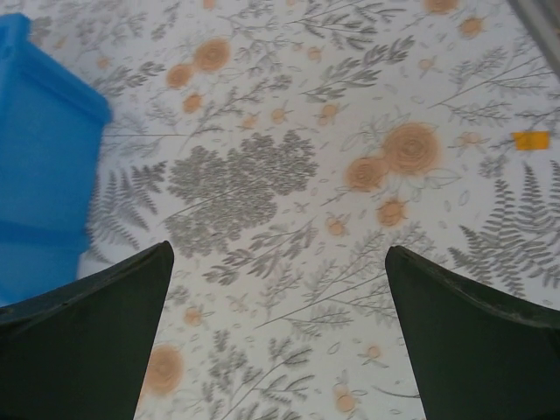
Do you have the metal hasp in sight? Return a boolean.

false

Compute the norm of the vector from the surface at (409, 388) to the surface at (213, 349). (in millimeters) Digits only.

156

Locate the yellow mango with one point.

no yellow mango in view

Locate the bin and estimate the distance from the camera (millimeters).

(45, 157), 296 millimeters

